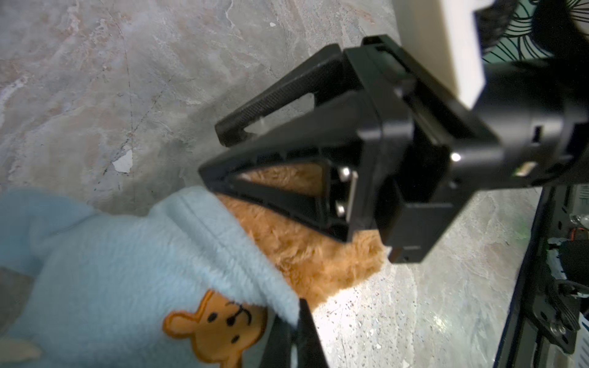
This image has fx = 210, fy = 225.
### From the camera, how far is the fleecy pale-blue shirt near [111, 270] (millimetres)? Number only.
76

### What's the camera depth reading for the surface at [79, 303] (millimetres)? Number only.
74

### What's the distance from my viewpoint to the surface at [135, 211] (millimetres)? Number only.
175

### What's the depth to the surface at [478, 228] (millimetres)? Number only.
276

